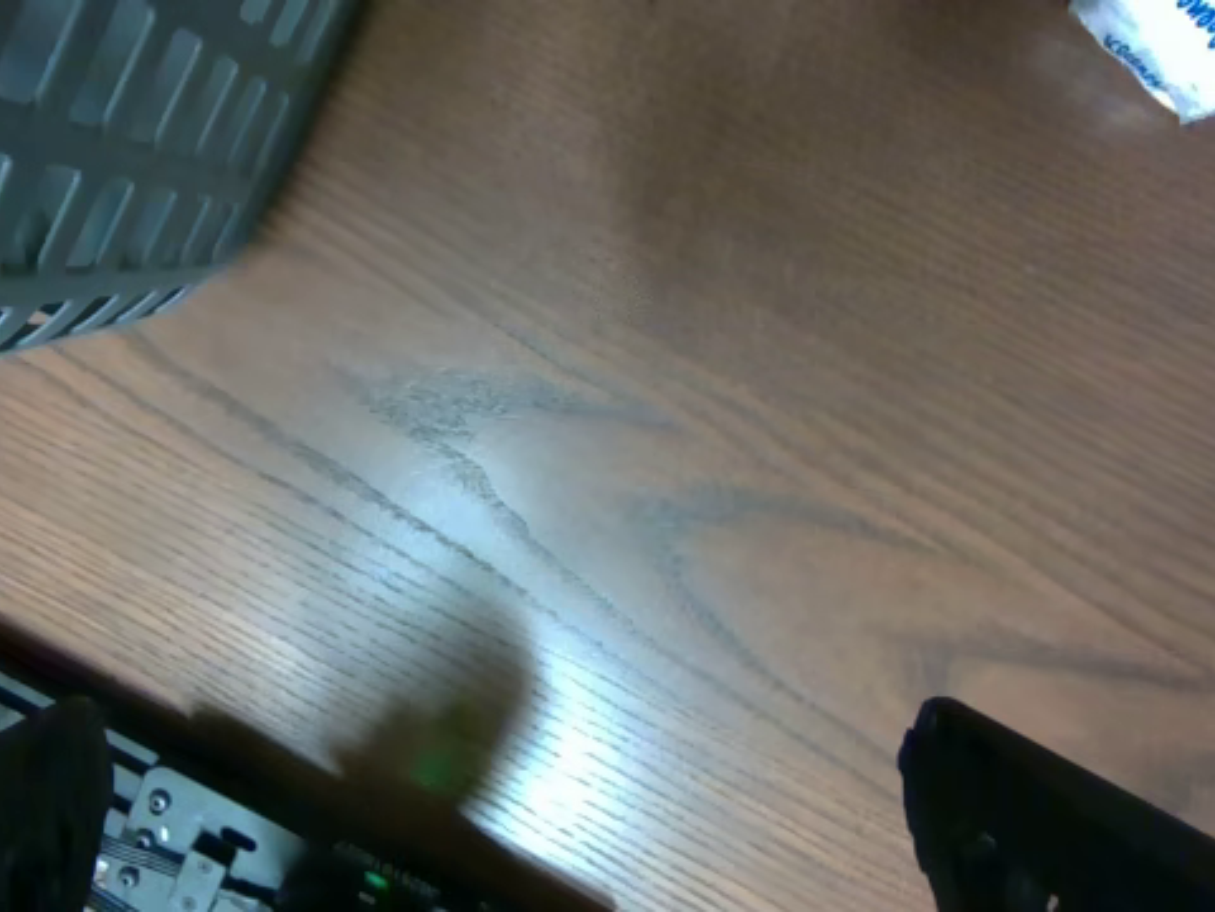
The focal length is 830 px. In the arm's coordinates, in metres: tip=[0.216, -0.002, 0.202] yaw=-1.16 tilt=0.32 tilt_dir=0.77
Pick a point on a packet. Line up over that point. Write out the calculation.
Packet: pixel (1203, 49)
Spot straight below the gripper: (562, 461)
Gap right in the picture ≈ 0.182 m
Gap up in the picture ≈ 0.128 m
Picture right, in the arm's axes = (cos(yaw), sin(yaw)) = (cos(-1.16), sin(-1.16)) = (0.399, -0.917)
Picture up, in the arm's axes = (-sin(yaw), cos(yaw)) = (0.917, 0.399)
Move = gap right × picture right + gap up × picture up = 0.182 × (0.399, -0.917) + 0.128 × (0.917, 0.399) = (0.190, -0.116) m
New position = tip + move = (0.216, -0.002) + (0.190, -0.116) = (0.406, -0.118) m
Distance to move = √(0.190² + (-0.116)²) = 0.223 m
Already lined up (within 0.02 m)? 0.223 ≥ 0.02, so no
